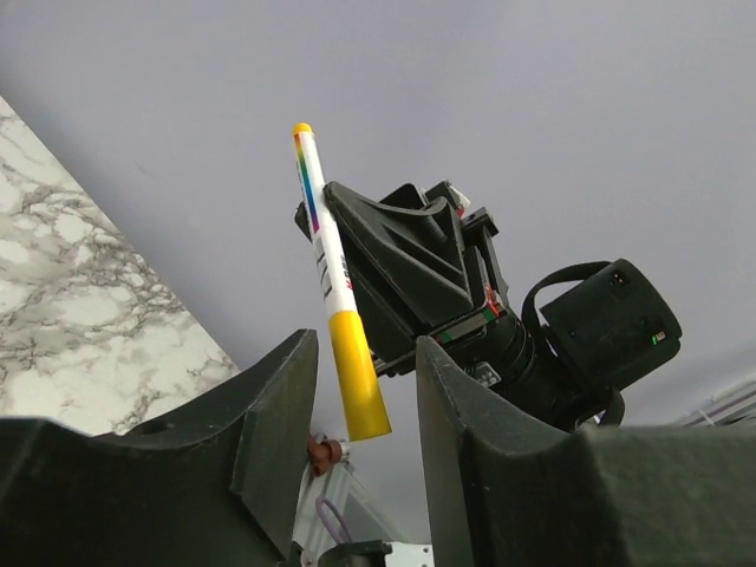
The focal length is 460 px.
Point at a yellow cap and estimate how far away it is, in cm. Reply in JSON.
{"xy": [366, 414], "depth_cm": 13.0}
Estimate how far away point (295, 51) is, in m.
0.60
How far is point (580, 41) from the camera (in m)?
0.55
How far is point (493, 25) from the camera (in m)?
0.56
